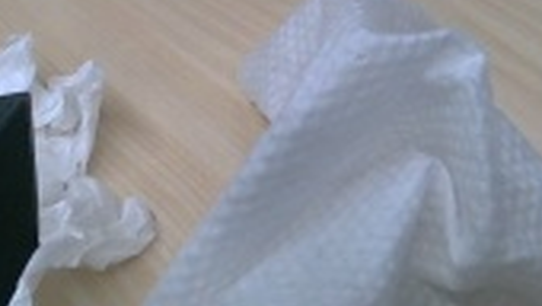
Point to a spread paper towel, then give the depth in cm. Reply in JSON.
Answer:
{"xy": [387, 224], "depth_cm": 14.2}

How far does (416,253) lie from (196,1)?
121mm

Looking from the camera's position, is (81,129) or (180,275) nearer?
(180,275)

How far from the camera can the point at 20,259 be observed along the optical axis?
3.65 inches

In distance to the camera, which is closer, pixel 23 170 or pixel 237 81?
pixel 23 170

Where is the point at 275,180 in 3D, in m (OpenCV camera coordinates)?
(0.001, 0.005, 0.139)

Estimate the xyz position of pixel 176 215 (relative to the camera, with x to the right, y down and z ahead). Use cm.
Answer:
(-2.5, 1.6, 18.5)

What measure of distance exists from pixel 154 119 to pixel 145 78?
17mm

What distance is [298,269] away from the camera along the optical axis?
13.8 cm

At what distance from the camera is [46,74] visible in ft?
0.696

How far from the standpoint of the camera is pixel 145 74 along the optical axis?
0.694ft

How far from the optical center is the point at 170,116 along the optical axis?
20.2 centimetres

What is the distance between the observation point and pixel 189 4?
0.229 metres

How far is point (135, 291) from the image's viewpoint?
0.172m

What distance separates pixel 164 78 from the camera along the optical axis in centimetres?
21.1

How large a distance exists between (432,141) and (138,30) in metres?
0.114

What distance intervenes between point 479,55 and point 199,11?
113 millimetres

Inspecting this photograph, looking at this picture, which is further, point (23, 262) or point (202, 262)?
point (202, 262)
